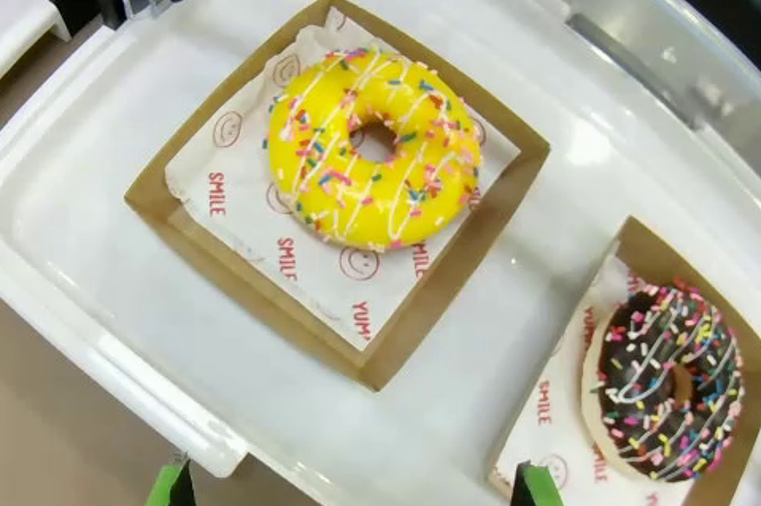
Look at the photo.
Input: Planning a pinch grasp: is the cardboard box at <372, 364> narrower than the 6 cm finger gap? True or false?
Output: False.
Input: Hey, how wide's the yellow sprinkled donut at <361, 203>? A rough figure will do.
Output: Around 9 cm, I'd say.
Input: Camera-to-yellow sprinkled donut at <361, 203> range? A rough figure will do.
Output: It's about 23 cm away.
